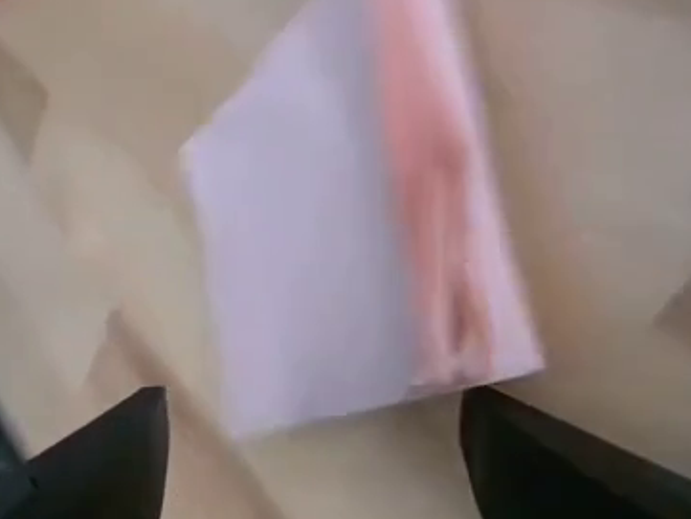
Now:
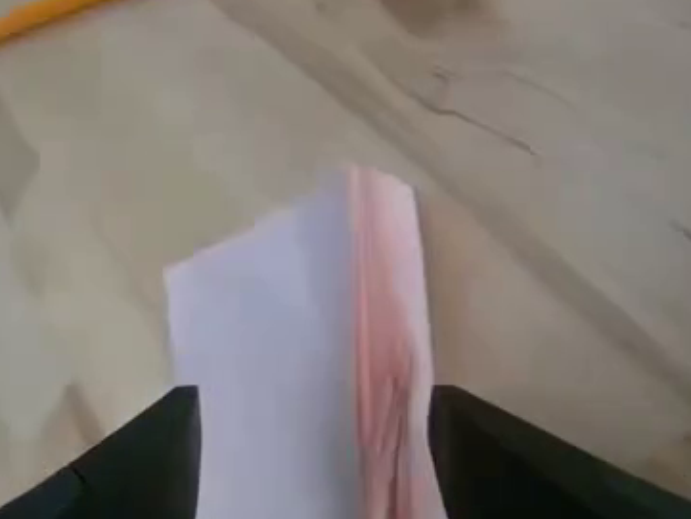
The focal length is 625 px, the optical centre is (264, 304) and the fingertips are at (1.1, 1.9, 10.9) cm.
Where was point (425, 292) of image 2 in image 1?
[474, 73]
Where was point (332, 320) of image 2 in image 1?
[372, 136]
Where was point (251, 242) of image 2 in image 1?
[269, 80]
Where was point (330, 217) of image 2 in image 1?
[348, 14]
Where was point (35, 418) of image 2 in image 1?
[85, 355]
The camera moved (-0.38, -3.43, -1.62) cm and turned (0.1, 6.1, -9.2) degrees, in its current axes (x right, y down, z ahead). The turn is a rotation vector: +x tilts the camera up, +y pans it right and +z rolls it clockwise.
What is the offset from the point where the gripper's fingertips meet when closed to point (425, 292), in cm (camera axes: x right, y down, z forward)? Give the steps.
Match in image 1: (474, 73)
Lens distortion: small
Corrected for the turn = (474, 73) rotated by (-0.1, -6.1, 9.2) degrees = (435, 112)
Disparity in y = 112 - 292 = -180 px
Pixels from centre = 112 - 304 = -192 px
Depth = (focal length * move down - pixels from centre * move ahead) / disparity = (625 * (-3.43) - (-192) * (-1.62)) / (-180) = (-2143.75 - 311.04) / (-180) = -2454.79 / (-180) = 13.6 cm
Right of the camera = (x - centre x) * depth / focal length = (425 - 264) * 13.6 / 625 = 3.5 cm
Down from the camera = (y - centre y) * depth / focal length = (292 - 304) * 13.6 / 625 = -0.3 cm
From the fingertips = (right, down, depth) - fingertips = (3.5, -0.3, 13.6) - (1.1, 1.9, 10.9) = (2.4, -2.2, 2.7) cm
Would the fingertips close on that exact spot? no
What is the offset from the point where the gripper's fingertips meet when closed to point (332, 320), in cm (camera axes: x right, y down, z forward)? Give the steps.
Match in image 1: (372, 136)
Lens distortion: small
Corrected for the turn = (372, 136) rotated by (-0.1, -6.1, 9.2) degrees = (330, 153)
Disparity in y = 153 - 320 = -167 px
Pixels from centre = 153 - 304 = -151 px
Depth = (focal length * move down - pixels from centre * move ahead) / disparity = (625 * (-3.43) - (-151) * (-1.62)) / (-167) = (-2143.75 - 244.62) / (-167) = -2388.37 / (-167) = 14.3 cm
Right of the camera = (x - centre x) * depth / focal length = (332 - 264) * 14.3 / 625 = 1.6 cm
Down from the camera = (y - centre y) * depth / focal length = (320 - 304) * 14.3 / 625 = 0.4 cm
From the fingertips = (right, down, depth) - fingertips = (1.6, 0.4, 14.3) - (1.1, 1.9, 10.9) = (0.5, -1.5, 3.4) cm
Would the fingertips close on that exact spot? no
